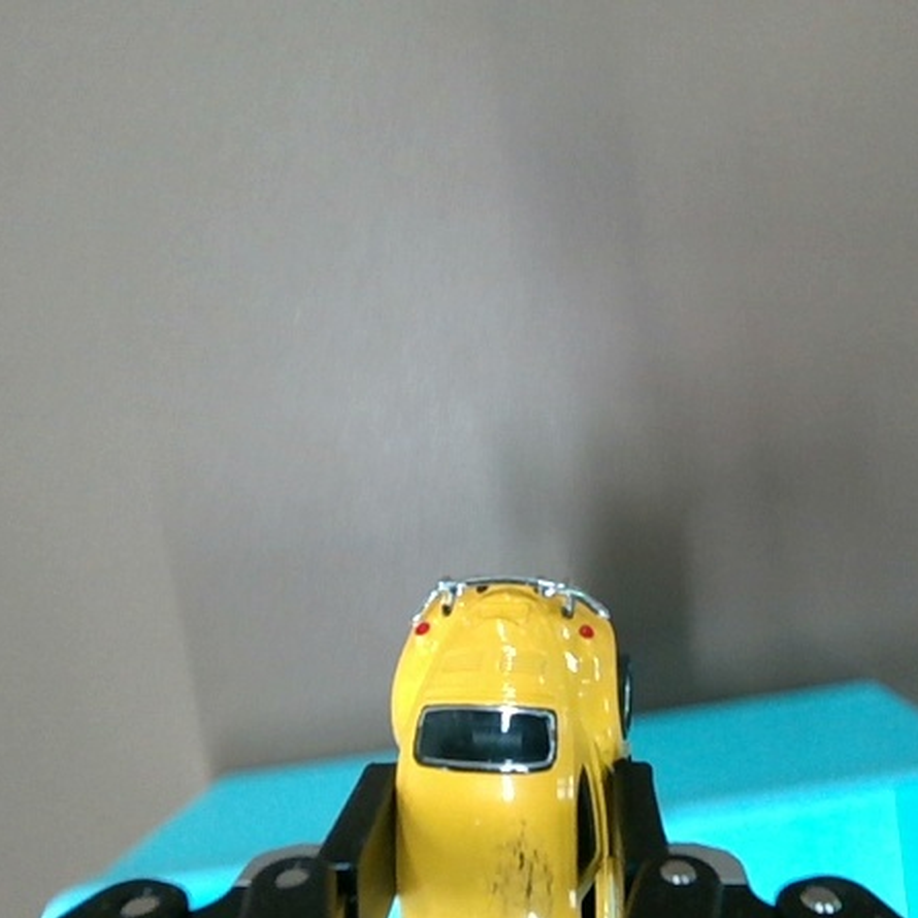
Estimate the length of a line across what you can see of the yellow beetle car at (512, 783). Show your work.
Actual size ~ 3.9 cm
Opposite edges: (397, 783), (607, 783)
Size in pixels = 607 - 397 = 210 px
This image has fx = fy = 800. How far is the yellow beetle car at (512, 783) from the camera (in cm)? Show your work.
Distance = focal length * actual size / size in pixels = 800 * 3.9 / 210 = 14.9 cm
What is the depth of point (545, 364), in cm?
30.8
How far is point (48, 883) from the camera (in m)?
0.338
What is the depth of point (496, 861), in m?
0.137
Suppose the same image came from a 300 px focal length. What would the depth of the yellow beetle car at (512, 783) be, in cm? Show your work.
Distance = focal length * actual size / size in pixels = 300 * 3.9 / 210 = 5.6 cm
